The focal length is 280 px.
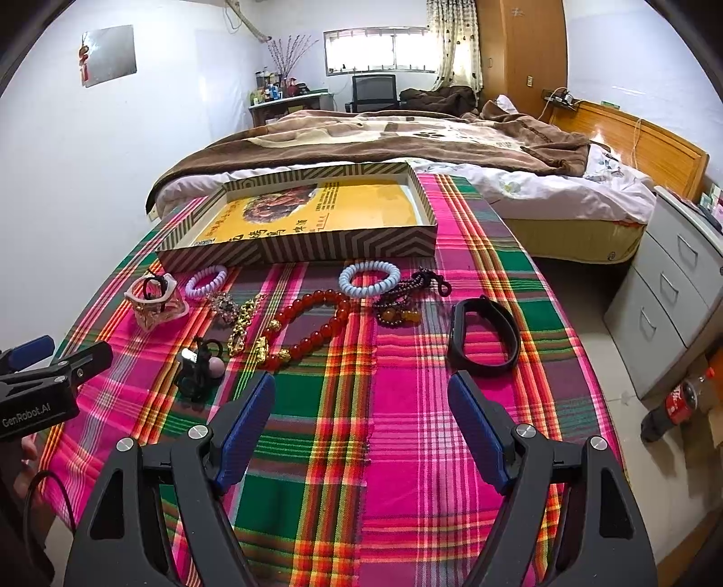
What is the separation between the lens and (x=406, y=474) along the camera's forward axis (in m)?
0.13

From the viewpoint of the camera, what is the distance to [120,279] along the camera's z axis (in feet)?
0.98

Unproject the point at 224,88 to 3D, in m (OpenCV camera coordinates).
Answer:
(-1.128, -1.803, 1.606)

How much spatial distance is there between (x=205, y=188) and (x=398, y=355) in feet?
2.72

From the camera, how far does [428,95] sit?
1.92 metres

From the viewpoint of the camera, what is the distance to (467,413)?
90 mm

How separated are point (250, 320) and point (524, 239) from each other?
761 millimetres

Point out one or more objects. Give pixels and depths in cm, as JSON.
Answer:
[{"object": "striped box", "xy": [316, 246], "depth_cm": 26.3}]

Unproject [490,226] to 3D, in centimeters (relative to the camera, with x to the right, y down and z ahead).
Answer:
(16.4, -9.6, 31.2)

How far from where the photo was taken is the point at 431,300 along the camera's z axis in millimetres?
225

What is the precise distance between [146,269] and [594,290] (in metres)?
1.45

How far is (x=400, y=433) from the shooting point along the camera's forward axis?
14.7cm

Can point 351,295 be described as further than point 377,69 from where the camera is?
No

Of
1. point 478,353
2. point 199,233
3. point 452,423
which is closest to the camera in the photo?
point 452,423

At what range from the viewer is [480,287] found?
23.2cm

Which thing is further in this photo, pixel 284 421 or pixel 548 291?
pixel 548 291

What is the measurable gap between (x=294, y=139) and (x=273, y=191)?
67.9 cm

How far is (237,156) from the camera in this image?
2.672 feet
